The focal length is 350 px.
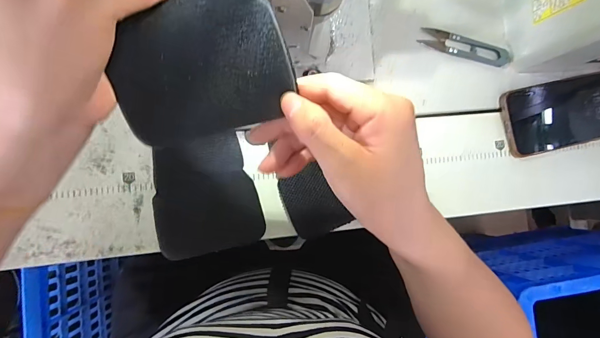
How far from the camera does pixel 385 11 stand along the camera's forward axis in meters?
0.373

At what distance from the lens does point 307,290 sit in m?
0.422

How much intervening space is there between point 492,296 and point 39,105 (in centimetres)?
33.2

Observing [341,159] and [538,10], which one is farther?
[538,10]

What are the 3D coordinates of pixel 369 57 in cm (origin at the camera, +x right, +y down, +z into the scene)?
(7.5, -11.8, 37.2)

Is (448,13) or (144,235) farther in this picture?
(448,13)

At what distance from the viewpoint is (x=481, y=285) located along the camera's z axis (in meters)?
0.271

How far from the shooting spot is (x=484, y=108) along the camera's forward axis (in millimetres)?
392

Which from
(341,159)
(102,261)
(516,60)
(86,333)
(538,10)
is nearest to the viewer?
(341,159)

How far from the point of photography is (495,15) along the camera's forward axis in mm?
390

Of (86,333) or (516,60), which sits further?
(86,333)

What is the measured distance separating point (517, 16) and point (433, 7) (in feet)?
0.291

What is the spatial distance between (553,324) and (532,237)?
0.927 feet

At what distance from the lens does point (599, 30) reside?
0.285m

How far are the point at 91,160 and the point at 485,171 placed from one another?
41.7 cm

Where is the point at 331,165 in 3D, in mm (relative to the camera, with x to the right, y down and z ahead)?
(18, -2, 201)

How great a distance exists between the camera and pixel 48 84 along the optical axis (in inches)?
6.40

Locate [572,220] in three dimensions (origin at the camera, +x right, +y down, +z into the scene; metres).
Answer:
(0.857, 0.161, 1.043)

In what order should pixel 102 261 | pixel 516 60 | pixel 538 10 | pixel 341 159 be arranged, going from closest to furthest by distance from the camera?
pixel 341 159
pixel 538 10
pixel 516 60
pixel 102 261

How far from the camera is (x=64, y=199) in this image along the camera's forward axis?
0.345m

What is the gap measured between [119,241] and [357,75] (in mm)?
290

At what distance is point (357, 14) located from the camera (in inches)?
14.56

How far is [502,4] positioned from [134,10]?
38.5cm
